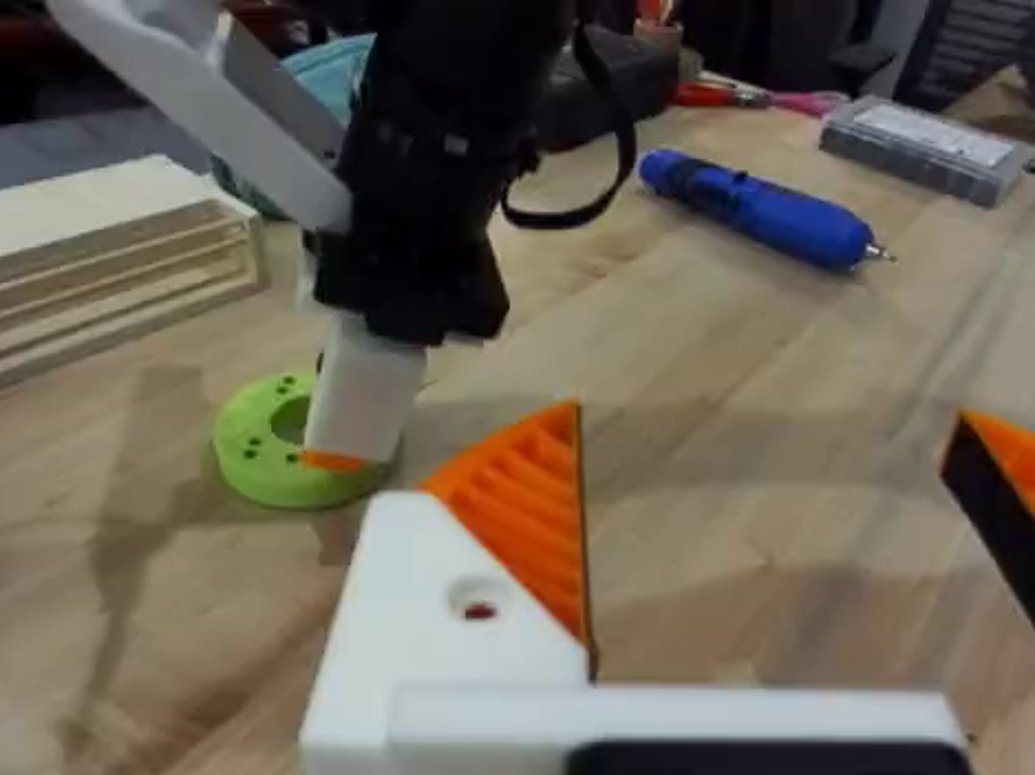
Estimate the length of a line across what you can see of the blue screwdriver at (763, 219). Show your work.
Actual span: about 4.5 cm
Edges: (756, 239), (776, 185)
Apparent span = sqrt((776 - 756)^2 + (239 - 185)^2) = 58 px
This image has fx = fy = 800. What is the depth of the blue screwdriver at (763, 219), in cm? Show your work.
Distance from the camera = focal length * actual span / apparent span = 800 * 4.5 / 58 = 62.1 cm
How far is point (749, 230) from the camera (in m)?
0.648
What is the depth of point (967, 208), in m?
0.769
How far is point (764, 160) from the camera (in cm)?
80.9
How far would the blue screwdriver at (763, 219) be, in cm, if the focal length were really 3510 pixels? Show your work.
Distance from the camera = focal length * actual span / apparent span = 3510 * 4.5 / 58 = 272.3 cm
